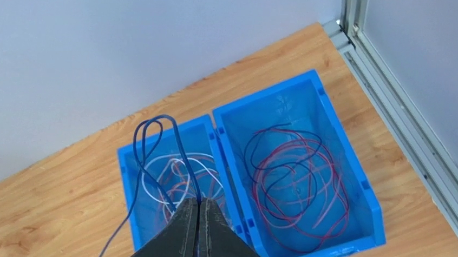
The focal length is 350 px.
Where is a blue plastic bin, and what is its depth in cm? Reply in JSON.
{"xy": [292, 104], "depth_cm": 52.2}
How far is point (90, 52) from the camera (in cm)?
51.6
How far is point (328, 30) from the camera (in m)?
0.623
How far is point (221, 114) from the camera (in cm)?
49.6
